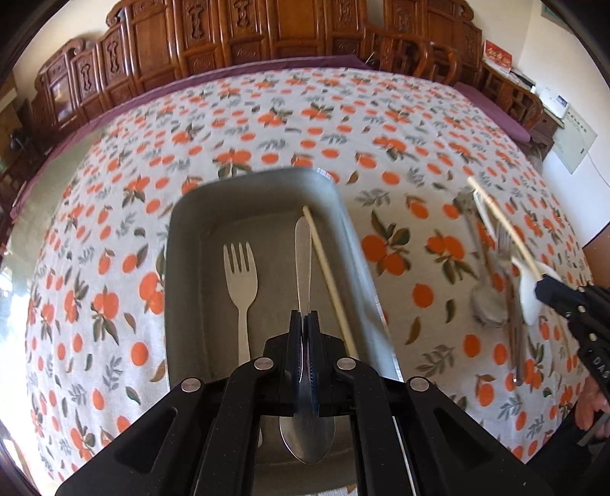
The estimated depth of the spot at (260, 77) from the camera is 406 millimetres.
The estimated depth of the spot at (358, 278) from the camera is 147 millimetres.
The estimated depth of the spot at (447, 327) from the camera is 166 millimetres.
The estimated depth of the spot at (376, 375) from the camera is 73 millimetres.
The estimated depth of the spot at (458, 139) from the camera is 305 millimetres.
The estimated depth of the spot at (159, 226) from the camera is 211 millimetres.
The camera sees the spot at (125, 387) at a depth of 136 millimetres.
